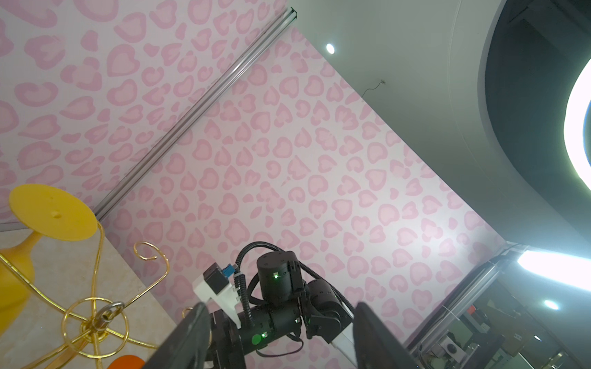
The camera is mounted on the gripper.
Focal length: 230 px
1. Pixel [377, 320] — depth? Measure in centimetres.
8 cm.
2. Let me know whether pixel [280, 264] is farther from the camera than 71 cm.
No.
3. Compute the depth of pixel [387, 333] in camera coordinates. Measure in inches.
3 in.
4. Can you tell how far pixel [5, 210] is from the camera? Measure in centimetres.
49 cm.
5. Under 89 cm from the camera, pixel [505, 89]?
No.
